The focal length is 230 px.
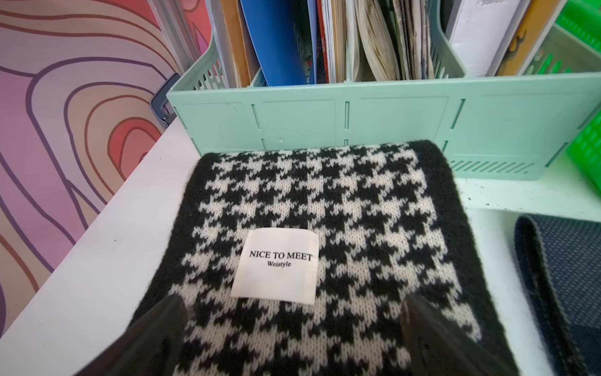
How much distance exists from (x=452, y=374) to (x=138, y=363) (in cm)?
9.7

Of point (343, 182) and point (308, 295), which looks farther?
point (343, 182)

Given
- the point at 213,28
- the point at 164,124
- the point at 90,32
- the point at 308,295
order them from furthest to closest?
1. the point at 164,124
2. the point at 90,32
3. the point at 213,28
4. the point at 308,295

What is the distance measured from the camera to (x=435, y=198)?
15.4cm

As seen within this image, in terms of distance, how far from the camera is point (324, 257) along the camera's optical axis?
142 mm

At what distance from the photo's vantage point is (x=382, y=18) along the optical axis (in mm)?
193

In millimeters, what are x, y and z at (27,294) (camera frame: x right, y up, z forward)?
(-279, -102, 228)

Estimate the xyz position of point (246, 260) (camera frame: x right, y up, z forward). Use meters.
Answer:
(-0.034, -0.042, 0.144)

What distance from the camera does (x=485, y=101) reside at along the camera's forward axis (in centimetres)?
16.5

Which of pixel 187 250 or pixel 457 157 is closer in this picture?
pixel 187 250

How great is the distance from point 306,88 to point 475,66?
0.15 m

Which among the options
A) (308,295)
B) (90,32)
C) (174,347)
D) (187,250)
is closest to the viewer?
(174,347)

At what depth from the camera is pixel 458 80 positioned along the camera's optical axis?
6.26 inches

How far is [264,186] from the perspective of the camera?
6.92 inches

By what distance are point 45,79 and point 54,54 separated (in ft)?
0.10

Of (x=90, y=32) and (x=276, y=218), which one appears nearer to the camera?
(x=276, y=218)

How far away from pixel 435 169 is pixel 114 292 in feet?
0.88

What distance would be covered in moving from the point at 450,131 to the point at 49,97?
15.71 inches

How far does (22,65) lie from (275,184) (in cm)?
28.3

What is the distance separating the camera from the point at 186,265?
14.7cm

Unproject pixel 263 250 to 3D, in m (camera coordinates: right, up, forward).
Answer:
(-0.024, -0.037, 0.147)

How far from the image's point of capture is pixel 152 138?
374 millimetres

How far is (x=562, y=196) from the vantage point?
0.647 ft
